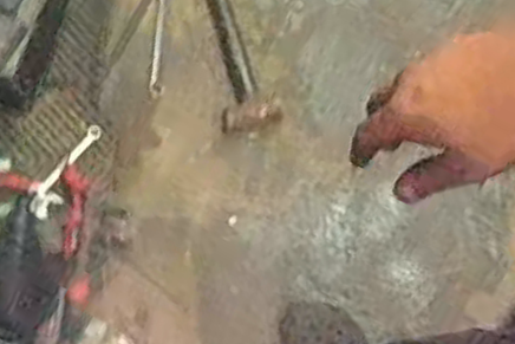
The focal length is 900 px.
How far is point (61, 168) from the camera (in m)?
1.403
